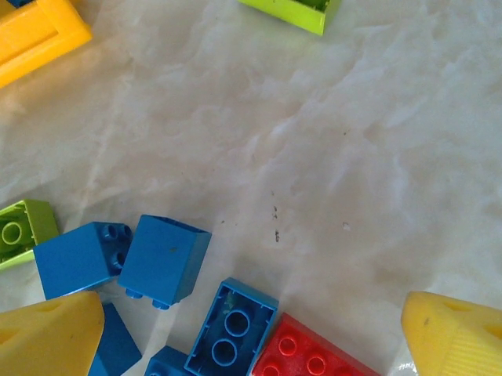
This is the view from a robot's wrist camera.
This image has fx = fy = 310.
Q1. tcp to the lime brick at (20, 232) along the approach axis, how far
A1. about 9.0cm

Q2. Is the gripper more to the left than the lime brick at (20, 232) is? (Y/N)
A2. N

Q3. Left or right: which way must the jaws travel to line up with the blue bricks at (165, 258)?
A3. left

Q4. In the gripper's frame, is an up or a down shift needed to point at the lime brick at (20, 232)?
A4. down

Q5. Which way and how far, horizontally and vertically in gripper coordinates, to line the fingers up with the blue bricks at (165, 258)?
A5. left 4.4cm, then down 2.6cm

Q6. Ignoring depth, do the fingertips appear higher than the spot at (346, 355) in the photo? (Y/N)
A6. Y

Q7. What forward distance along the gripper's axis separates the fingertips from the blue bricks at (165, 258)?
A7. about 5.7cm

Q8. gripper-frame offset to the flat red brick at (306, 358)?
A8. right 2.7cm, then down 6.9cm, then forward 3.2cm

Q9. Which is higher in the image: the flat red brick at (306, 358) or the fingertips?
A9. the fingertips

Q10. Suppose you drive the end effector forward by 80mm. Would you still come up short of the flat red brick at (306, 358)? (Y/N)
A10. N

